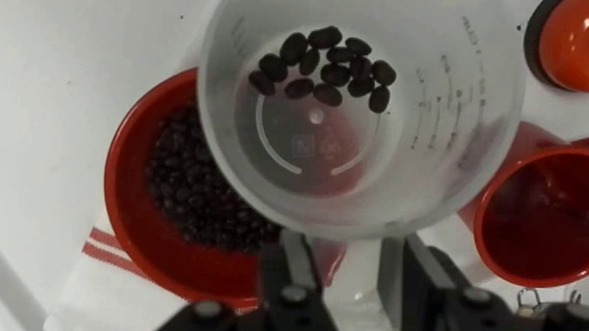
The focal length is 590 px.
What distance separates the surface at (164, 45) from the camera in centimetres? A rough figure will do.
That's 39 cm.
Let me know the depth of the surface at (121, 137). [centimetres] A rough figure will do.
About 36 cm.
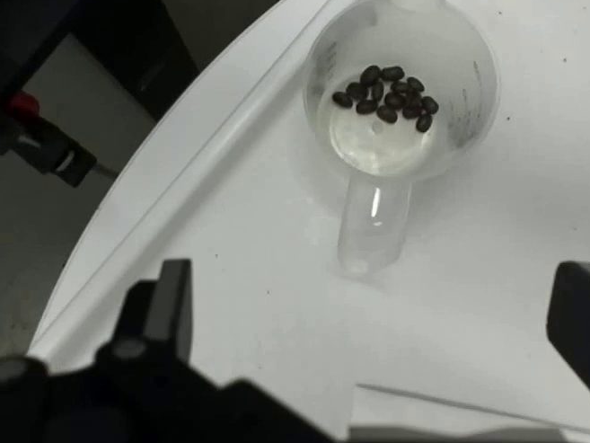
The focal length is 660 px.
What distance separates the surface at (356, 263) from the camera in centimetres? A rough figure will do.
That's 37 cm.
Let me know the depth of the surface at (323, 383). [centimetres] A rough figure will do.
About 36 cm.
